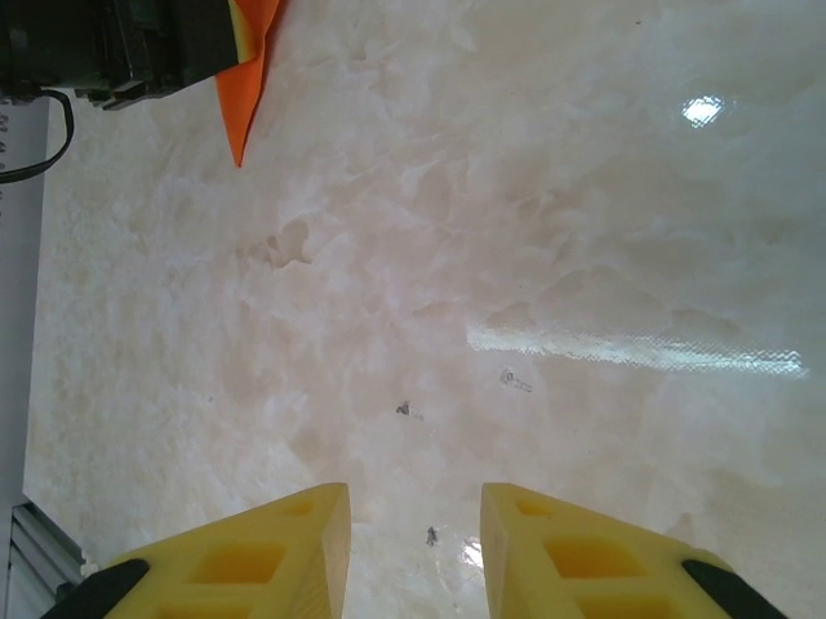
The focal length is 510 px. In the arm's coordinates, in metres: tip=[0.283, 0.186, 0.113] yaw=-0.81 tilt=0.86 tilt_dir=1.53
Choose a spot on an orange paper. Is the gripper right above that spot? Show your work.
Orange paper: pixel (239, 83)
Spot straight below the gripper: (607, 446)
Error right in the image ≈ -0.220 m
Error up in the image ≈ 0.216 m
Image right, in the arm's axes = (cos(yaw), sin(yaw)) = (cos(-0.81), sin(-0.81)) = (0.689, -0.724)
Image up, in the arm's axes = (-sin(yaw), cos(yaw)) = (0.724, 0.689)
Move = error right × image right + error up × image up = -0.220 × (0.689, -0.724) + 0.216 × (0.724, 0.689) = (0.005, 0.308) m
Target = tip + move = (0.283, 0.186) + (0.005, 0.308) = (0.288, 0.494) m
Distance to move = √(0.005² + 0.308²) = 0.308 m
Lined up (within 0.02 m)? 0.308 ≥ 0.02, so no
